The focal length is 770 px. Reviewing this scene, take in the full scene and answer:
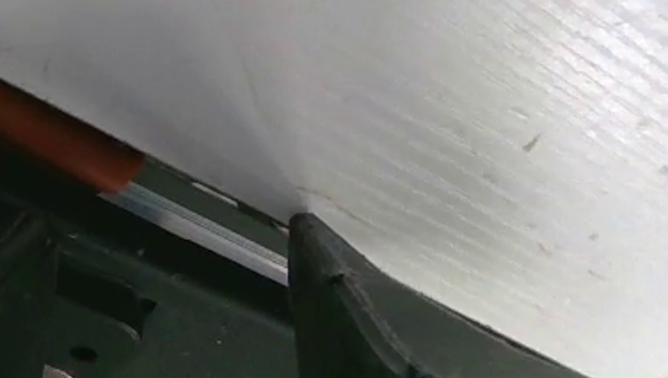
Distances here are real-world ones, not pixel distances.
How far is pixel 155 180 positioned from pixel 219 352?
5.0 cm

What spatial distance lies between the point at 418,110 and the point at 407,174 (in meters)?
0.015

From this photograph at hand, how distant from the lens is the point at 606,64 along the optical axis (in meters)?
0.129

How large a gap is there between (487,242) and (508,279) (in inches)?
0.53

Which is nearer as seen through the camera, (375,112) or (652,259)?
(375,112)

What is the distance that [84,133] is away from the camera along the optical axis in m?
0.141

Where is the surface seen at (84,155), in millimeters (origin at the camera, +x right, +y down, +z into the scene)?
(-48, -6, 143)

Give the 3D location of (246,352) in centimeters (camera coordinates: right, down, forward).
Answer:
(-2.1, 3.7, 17.9)

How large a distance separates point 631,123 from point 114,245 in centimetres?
9.7

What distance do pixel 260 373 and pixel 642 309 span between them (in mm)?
84

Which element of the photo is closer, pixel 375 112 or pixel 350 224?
pixel 375 112

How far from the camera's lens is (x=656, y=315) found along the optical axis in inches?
7.05

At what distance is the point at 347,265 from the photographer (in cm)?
11.4

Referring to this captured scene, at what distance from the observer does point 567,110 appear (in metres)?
0.135

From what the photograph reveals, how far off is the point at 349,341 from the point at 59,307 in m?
0.083

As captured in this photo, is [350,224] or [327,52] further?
[350,224]

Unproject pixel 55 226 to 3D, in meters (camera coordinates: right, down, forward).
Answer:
(-0.054, 0.008, 0.145)

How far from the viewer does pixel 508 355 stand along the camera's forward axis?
0.087 metres

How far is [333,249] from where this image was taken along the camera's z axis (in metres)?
0.121

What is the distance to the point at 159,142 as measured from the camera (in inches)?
5.21

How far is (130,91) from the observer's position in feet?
0.407
